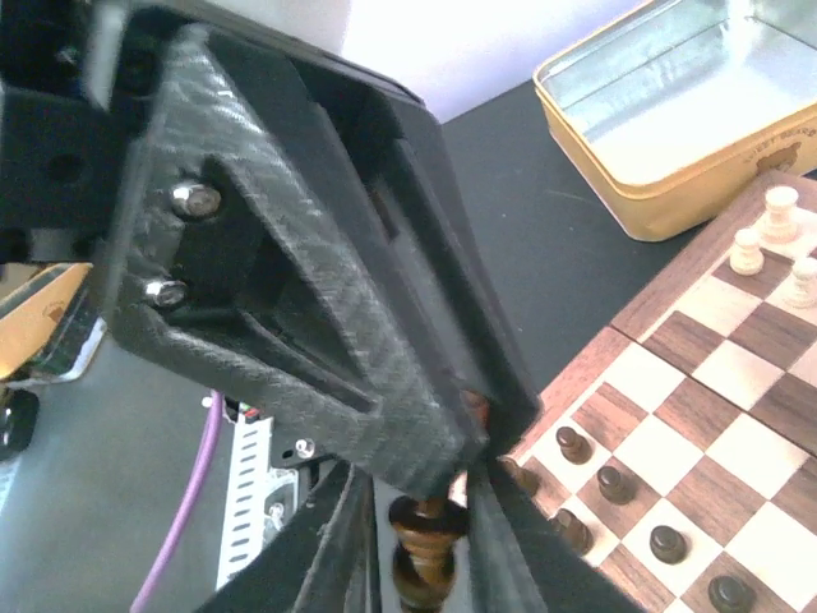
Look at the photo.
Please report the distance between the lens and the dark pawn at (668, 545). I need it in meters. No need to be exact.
~0.22 meters
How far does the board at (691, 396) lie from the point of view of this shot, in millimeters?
~259 millimeters
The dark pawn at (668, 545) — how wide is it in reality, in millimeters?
~16 millimeters
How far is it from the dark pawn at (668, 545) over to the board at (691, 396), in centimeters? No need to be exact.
~8 centimeters
